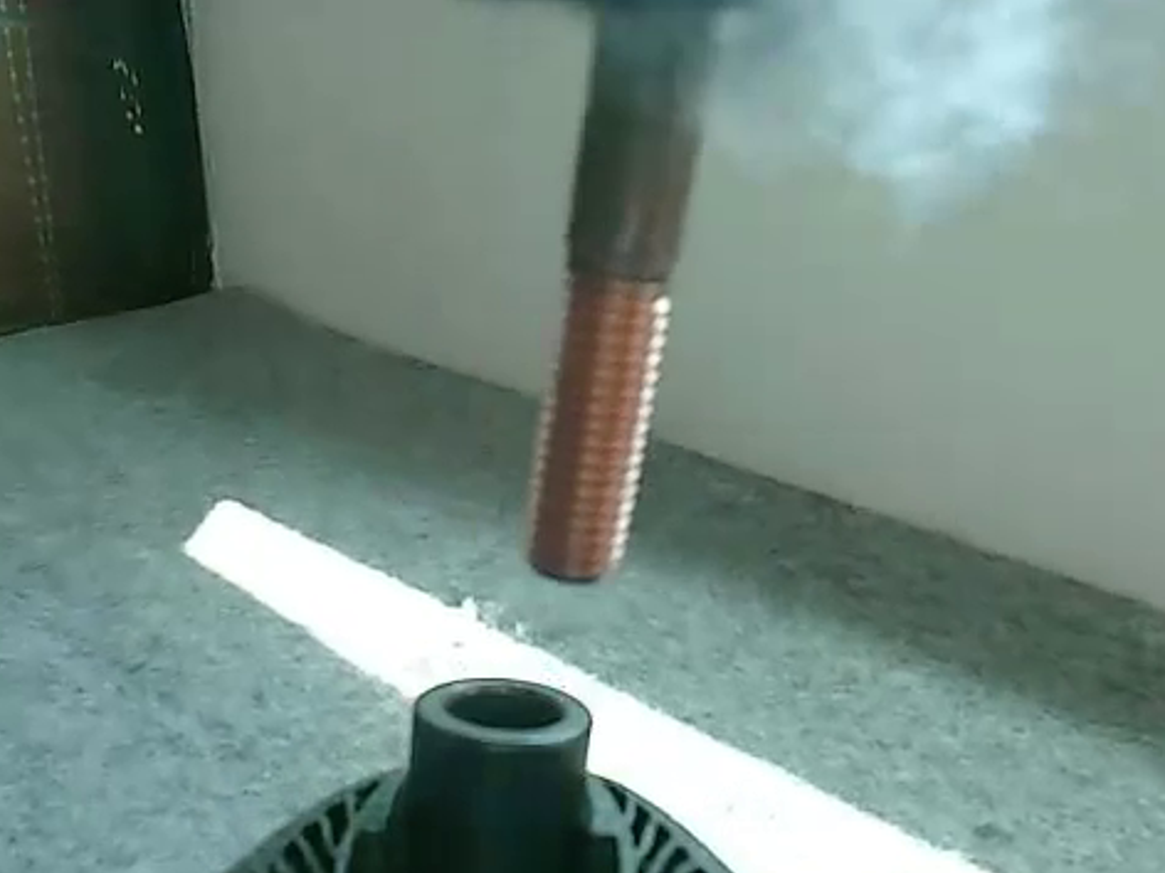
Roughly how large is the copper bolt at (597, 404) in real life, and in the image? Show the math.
Real size ≈ 2.7 cm
Endpoints: (567, 577), (620, 278)
Size in pixels = √((620 − 567)² + (577 − 278)²) = 304 px
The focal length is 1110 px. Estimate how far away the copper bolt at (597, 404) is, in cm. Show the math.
Distance from the camera = focal length × real size ÷ size in pixels = 1110 × 2.7 ÷ 304 = 9.9 cm
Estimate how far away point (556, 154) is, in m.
0.55
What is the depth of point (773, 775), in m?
0.34
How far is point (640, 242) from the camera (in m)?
0.09
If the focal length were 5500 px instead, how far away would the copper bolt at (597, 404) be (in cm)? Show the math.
Distance from the camera = focal length × real size ÷ size in pixels = 5500 × 2.7 ÷ 304 = 48.8 cm
